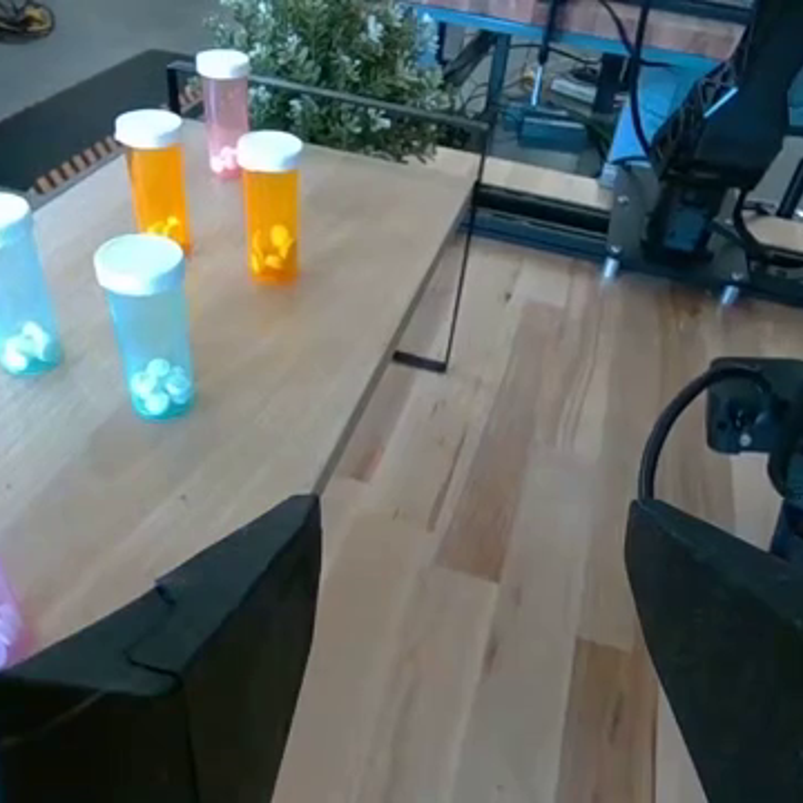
**Stitching this image onto the right end of a panorama, would the pink bottle at (221, 65) sit nearer the stitch line than the far edge?**
Yes.

**In a right-to-left scan of the image, is the pink bottle at (221, 65) met before or after the midpoint?**
After.

